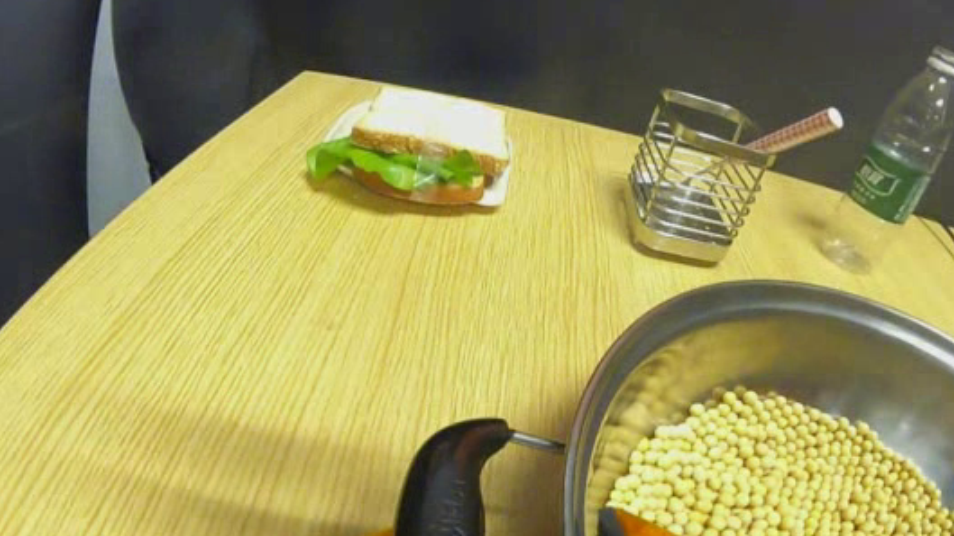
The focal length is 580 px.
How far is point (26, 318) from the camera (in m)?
0.202
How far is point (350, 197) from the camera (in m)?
0.363
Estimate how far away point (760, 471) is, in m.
0.215
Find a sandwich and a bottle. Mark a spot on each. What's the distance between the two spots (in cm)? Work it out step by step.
Sandwich: at (424, 147), depth ≈ 35.7 cm
Bottle: at (920, 114), depth ≈ 36.6 cm
Difference in the image plane ≈ 39.1 cm
Depth difference = 36.6 - 35.7 = 0.9 cm
Distance = √(difference in the image plane² + depth difference²) = √(39.1² + 0.9²) = 39.1 cm
